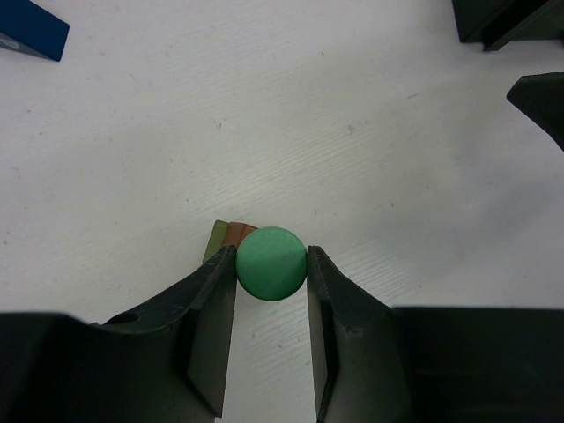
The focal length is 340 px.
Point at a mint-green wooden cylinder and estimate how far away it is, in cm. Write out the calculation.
Location: (272, 263)
Endpoints: (270, 226), (270, 300)
Apparent span = 300 - 226 = 74 px
True span ≈ 3.0 cm
Distance = focal length · true span / apparent span = 340 · 3.0 / 74 = 13.8 cm
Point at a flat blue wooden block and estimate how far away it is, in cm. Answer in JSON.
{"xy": [30, 28], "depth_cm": 22.3}
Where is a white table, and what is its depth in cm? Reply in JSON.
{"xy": [352, 133], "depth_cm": 27.2}
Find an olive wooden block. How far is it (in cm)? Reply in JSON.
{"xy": [214, 241], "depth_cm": 23.3}
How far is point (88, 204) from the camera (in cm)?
23.2
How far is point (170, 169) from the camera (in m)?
0.24
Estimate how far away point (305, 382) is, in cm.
24.3
